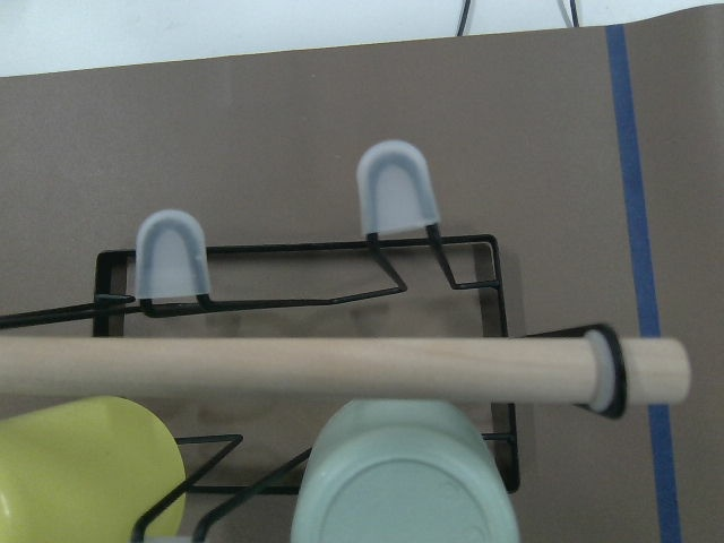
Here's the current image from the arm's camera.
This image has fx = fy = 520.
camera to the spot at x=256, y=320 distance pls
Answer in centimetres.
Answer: Somewhere near 30.2 cm.
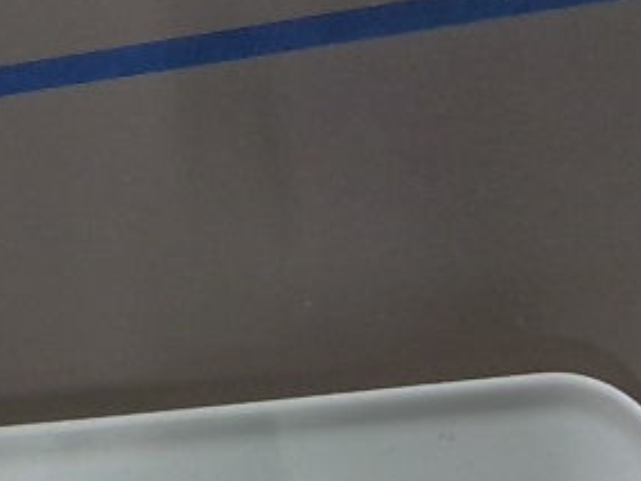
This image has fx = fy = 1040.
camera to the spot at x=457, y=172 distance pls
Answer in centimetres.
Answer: Somewhere near 32.0 cm.
